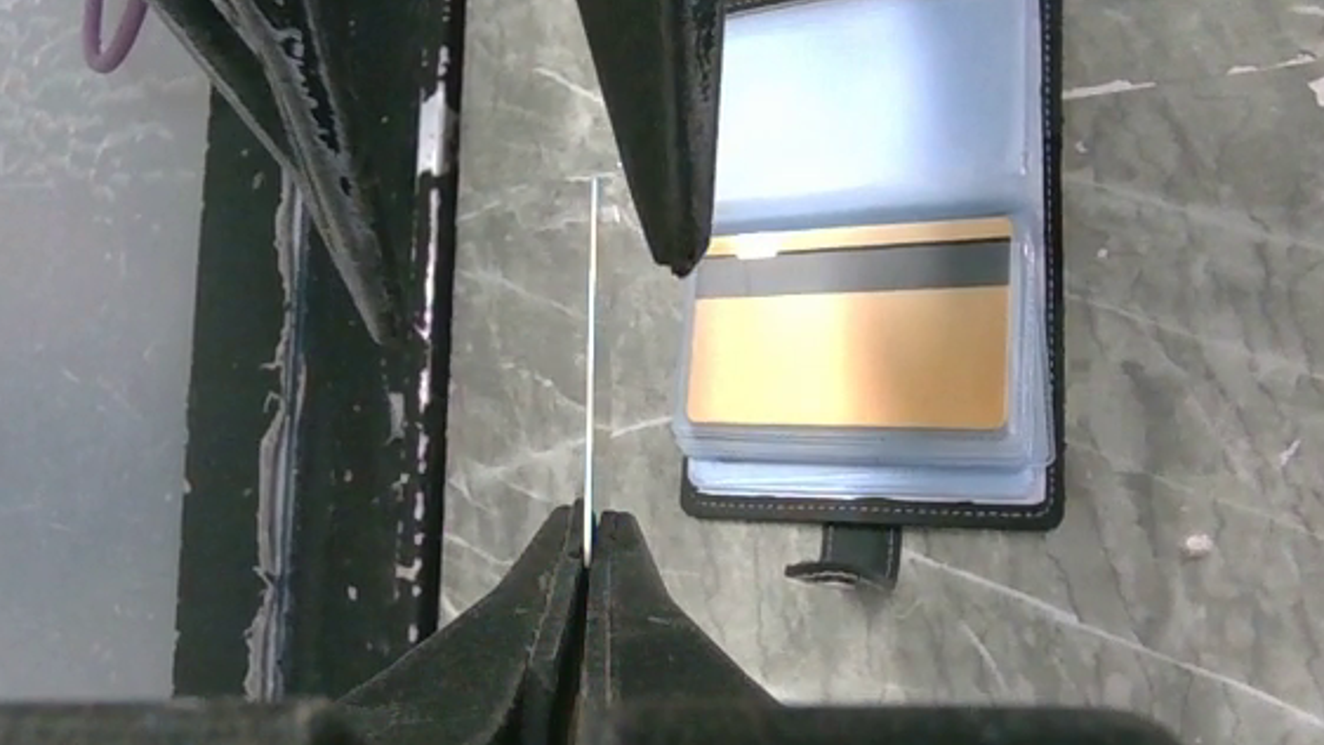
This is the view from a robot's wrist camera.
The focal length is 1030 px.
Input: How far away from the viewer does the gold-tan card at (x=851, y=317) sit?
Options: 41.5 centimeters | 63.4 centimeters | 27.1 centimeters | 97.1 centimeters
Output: 27.1 centimeters
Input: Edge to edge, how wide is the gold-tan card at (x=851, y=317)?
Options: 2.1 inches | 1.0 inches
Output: 2.1 inches
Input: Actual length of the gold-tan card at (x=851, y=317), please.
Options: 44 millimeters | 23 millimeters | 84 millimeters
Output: 84 millimeters
